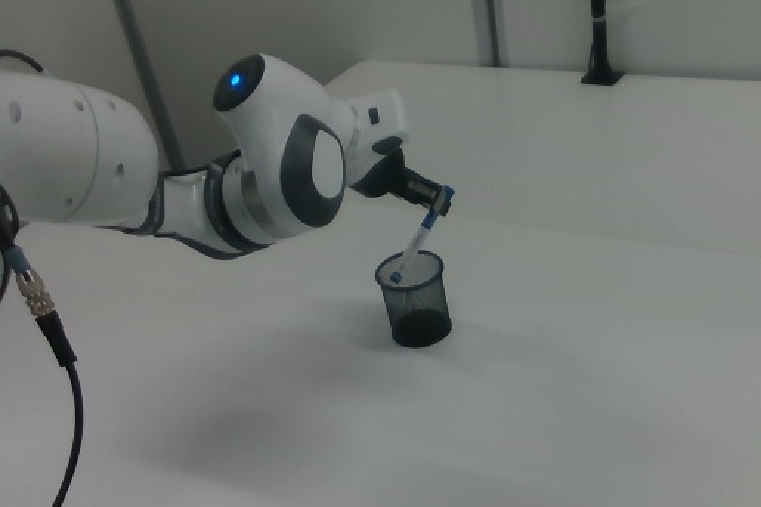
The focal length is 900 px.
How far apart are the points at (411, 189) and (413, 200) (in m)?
0.040
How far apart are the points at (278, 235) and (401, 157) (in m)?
0.204
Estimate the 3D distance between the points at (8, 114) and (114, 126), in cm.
8.0
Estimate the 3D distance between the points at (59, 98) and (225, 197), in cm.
25.3
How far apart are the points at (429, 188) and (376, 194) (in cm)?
6.3
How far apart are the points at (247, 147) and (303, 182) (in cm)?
6.7
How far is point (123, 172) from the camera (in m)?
0.682
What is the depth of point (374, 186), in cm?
103.3
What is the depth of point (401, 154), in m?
1.046
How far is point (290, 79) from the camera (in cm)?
89.4
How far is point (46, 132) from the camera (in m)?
0.630
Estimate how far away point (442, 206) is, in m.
1.141
